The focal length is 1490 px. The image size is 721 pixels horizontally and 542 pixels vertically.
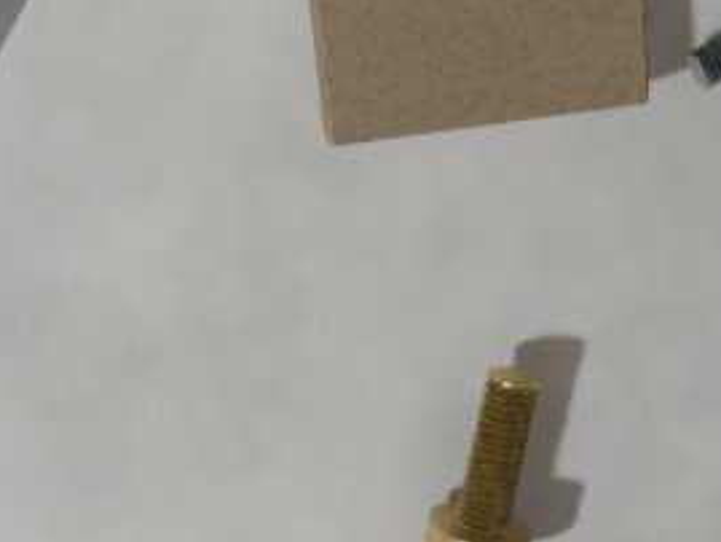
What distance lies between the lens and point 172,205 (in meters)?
0.417

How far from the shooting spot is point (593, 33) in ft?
1.305

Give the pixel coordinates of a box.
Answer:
(478, 17)

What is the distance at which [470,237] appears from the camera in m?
0.431

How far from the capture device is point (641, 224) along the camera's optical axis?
43.7 centimetres

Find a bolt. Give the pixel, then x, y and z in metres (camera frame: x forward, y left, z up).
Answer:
[483, 516], at (0.434, -0.035, -0.071)

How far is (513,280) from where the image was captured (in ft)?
1.433

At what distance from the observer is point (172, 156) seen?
413 mm

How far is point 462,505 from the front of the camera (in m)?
0.439

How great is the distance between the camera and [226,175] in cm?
41.7
